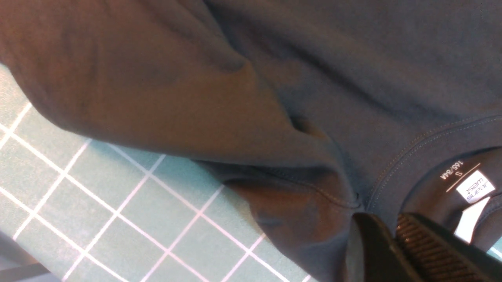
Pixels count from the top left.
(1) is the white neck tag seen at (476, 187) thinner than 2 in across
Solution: yep
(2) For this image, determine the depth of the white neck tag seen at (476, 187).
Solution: The depth is 25.6 cm.
